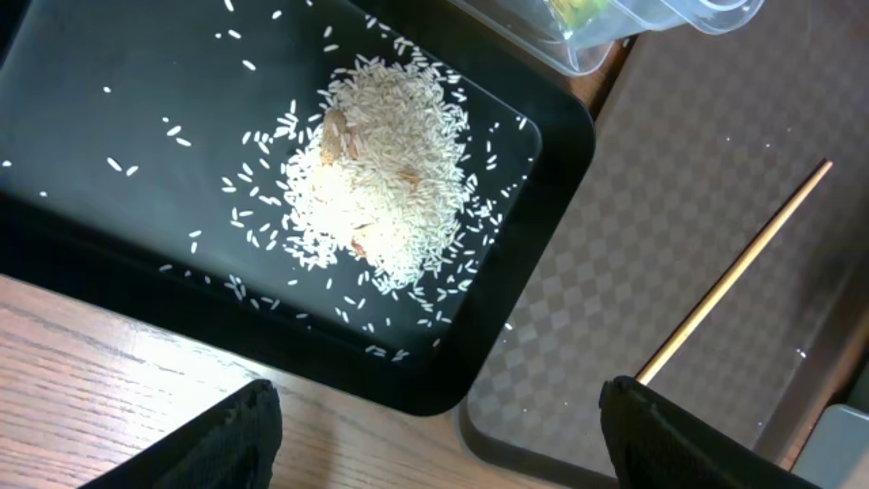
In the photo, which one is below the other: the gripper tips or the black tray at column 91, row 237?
the gripper tips
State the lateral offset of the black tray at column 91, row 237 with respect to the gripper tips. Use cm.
left 16.9 centimeters
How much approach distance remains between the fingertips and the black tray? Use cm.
12.2 centimeters
